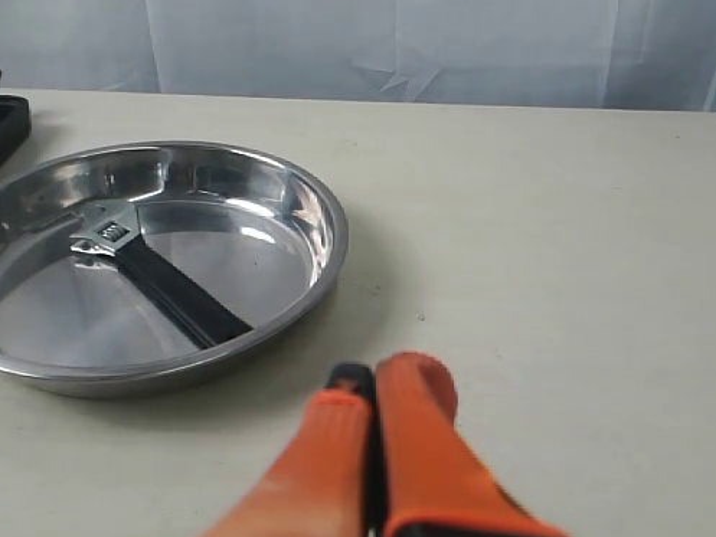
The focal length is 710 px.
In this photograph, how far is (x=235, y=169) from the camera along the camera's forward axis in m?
0.50

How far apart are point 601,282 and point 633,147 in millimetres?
208

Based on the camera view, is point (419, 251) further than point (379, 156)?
No

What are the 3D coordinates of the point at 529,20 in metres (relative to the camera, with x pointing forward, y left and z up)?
(0.685, -0.169, 0.244)

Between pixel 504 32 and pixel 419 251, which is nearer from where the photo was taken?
pixel 419 251

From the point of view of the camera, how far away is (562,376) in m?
0.39

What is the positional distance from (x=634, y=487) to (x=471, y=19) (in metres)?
0.49

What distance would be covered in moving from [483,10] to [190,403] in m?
0.49

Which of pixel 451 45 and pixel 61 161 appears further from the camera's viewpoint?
pixel 451 45

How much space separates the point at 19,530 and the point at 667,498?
0.921ft

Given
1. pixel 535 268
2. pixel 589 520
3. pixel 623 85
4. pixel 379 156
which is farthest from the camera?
pixel 623 85

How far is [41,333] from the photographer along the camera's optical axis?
40.2 centimetres

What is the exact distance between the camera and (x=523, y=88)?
2.378 feet

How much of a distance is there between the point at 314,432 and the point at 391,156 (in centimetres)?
50.1

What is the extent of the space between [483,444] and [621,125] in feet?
1.32

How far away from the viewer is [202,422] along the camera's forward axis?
35.5 centimetres

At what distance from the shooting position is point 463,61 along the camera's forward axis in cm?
71.0

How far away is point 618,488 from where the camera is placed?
331mm

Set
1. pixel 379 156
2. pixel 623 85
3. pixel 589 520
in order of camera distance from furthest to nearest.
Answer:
pixel 623 85 → pixel 379 156 → pixel 589 520

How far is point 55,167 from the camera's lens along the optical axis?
18.77 inches

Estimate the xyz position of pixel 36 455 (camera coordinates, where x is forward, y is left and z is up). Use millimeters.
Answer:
(338, 147, -85)

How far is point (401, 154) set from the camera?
22.91 inches

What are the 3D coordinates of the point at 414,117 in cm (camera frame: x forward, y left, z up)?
(64.0, -5.1, 13.8)
